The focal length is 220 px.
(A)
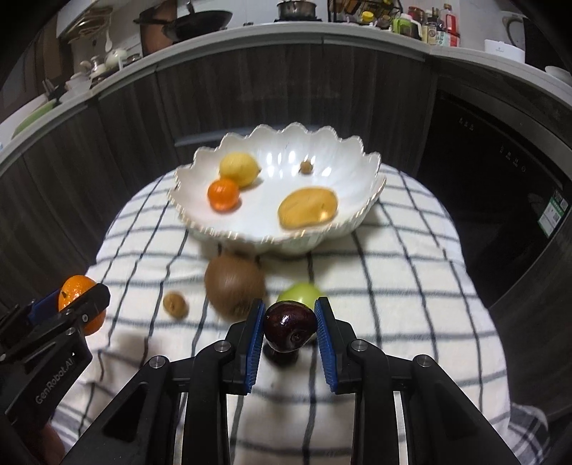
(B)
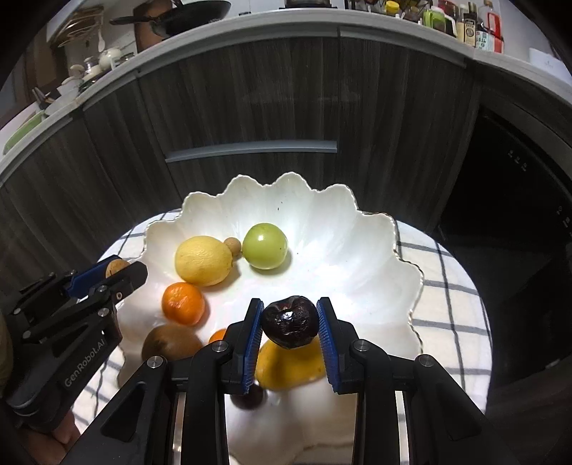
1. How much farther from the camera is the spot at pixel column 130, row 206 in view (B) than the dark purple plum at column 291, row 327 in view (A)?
75.5 cm
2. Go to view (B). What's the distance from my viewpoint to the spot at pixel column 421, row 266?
roughly 23.9 cm
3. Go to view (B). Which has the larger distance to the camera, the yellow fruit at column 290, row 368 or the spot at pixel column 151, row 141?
the spot at pixel column 151, row 141
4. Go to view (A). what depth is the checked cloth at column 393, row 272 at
roughly 23.1 cm
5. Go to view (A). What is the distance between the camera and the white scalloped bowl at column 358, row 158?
roughly 30.2 cm
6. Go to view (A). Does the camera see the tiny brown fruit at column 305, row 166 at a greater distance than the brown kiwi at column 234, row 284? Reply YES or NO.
YES
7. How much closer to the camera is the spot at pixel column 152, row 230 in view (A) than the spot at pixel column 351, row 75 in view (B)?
11.3 cm
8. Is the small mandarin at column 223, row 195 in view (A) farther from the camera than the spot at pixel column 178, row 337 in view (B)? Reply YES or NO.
YES
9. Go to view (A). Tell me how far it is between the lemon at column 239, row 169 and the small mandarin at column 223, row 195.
roughly 4.9 cm
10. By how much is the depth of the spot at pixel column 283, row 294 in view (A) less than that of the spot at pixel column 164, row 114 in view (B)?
34.5 cm
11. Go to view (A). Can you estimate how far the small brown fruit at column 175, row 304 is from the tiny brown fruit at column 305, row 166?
roughly 28.0 cm
